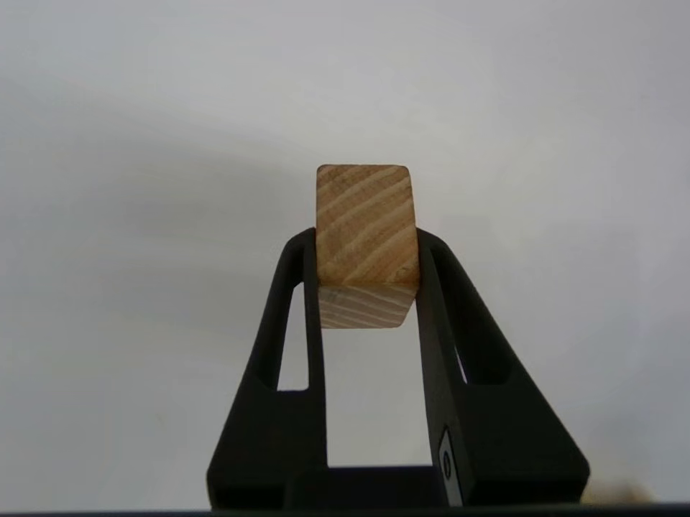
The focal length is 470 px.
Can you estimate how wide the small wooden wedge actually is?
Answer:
2.6 centimetres.
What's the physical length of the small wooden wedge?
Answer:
4.8 centimetres.
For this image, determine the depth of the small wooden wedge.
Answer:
11.9 centimetres.
